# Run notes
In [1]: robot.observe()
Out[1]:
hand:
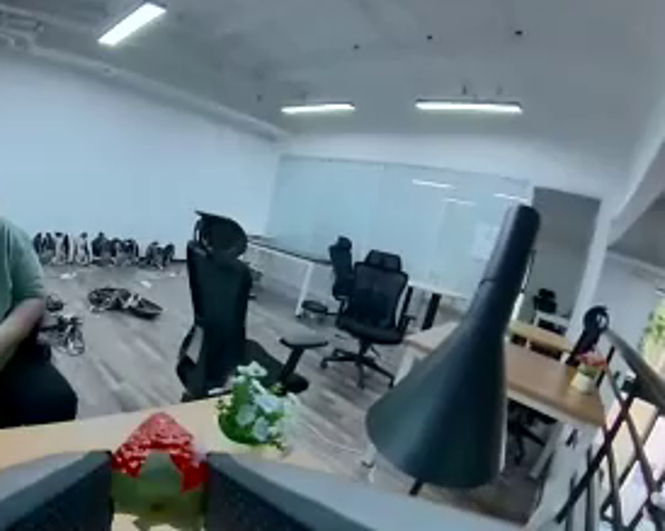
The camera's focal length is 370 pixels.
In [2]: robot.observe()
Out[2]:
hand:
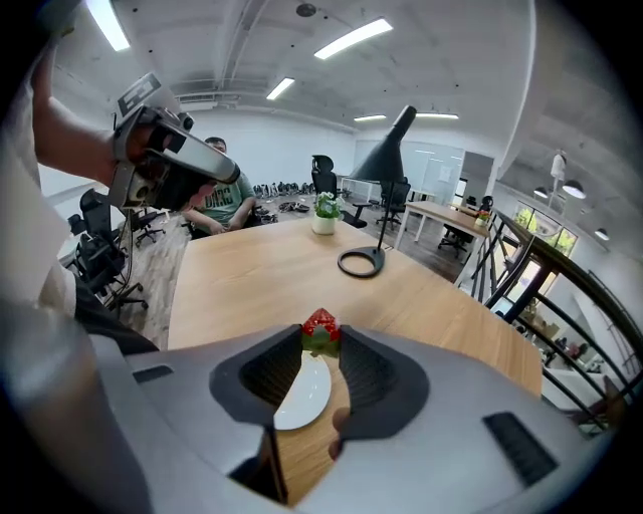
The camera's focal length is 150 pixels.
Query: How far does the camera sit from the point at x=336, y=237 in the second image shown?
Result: 68cm
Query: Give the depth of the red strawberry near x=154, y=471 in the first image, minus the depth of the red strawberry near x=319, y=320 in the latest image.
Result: -3cm
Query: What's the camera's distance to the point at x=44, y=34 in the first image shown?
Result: 310cm
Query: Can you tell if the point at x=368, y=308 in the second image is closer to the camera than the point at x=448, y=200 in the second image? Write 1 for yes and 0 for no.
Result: 1
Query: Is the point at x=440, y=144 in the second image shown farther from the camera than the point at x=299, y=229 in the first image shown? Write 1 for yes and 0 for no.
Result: 0
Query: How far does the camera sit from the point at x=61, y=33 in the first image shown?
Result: 328cm
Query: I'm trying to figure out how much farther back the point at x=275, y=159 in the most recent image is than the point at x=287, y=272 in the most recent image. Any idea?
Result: 405cm
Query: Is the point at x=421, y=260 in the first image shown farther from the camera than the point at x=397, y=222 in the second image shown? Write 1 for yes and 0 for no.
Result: 1
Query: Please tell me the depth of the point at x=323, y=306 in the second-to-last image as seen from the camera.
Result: 480cm
